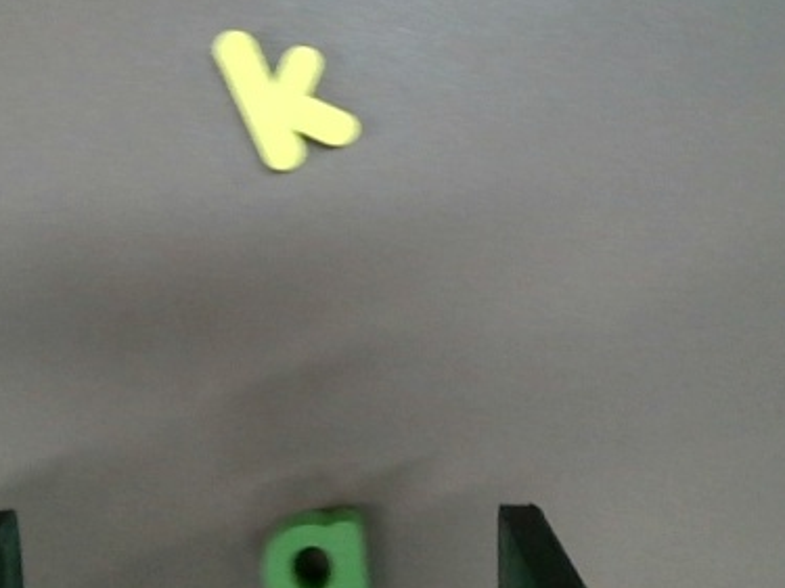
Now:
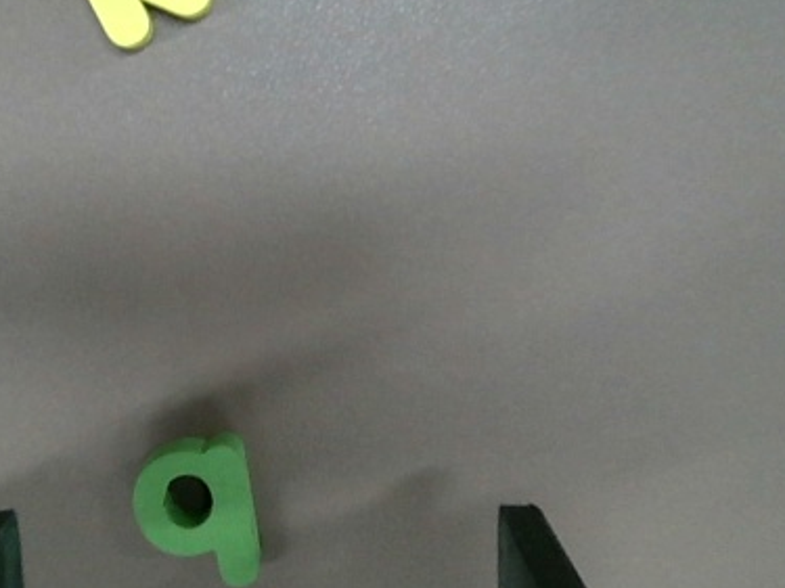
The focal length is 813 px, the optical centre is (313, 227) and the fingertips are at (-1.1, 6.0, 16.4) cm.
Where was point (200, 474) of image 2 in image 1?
[323, 545]
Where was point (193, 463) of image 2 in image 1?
[318, 535]
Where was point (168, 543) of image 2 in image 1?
out of view
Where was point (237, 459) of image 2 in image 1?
[357, 532]
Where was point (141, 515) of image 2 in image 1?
[267, 581]
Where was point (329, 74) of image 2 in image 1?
[449, 191]
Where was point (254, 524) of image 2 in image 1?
out of view
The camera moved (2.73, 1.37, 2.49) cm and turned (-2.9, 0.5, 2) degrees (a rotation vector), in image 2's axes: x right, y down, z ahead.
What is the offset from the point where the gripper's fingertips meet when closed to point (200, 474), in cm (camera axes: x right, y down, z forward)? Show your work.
Same point in image 1: (323, 545)
Lens distortion: small
Without the rotation = (323, 545) rotated by (2.9, -0.5, -2) degrees = (326, 498)
Shift in x = 326 - 200 = 126 px
Pixels from centre = 326 - 313 = 13 px
Depth = (focal length * move right - pixels from centre * move ahead) / shift = (813 * 2.73 - 13 * 2.49) / 126 = (2219.49 - 32.37) / 126 = 2187.12 / 126 = 17.4 cm
Right of the camera = (x - centre x) * depth / focal length = (200 - 313) * 17.4 / 813 = -2.4 cm
Down from the camera = (y - centre y) * depth / focal length = (474 - 227) * 17.4 / 813 = 5.3 cm
Offset = (right, down, depth) - fingertips = (-2.4, 5.3, 17.4) - (-1.1, 6.0, 16.4) = (-1.3, -0.7, 1.0) cm
If I closed now, would that point be between the fingertips? maybe
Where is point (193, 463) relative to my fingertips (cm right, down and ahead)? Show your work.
Same point in image 1: (318, 535)
Lens distortion: small
Without the rotation = (318, 535) rotated by (2.9, -0.5, -2) degrees = (321, 489)
Shift in x = 321 - 193 = 128 px
Pixels from centre = 321 - 313 = 8 px
Depth = (focal length * move right - pixels from centre * move ahead) / shift = (813 * 2.73 - 8 * 2.49) / 128 = (2219.49 - 19.92) / 128 = 2199.57 / 128 = 17.2 cm
Right of the camera = (x - centre x) * depth / focal length = (193 - 313) * 17.2 / 813 = -2.5 cm
Down from the camera = (y - centre y) * depth / focal length = (463 - 227) * 17.2 / 813 = 5.0 cm
Offset = (right, down, depth) - fingertips = (-2.5, 5.0, 17.2) - (-1.1, 6.0, 16.4) = (-1.4, -1.0, 0.8) cm
If I closed now, would that point be between the fingertips? maybe
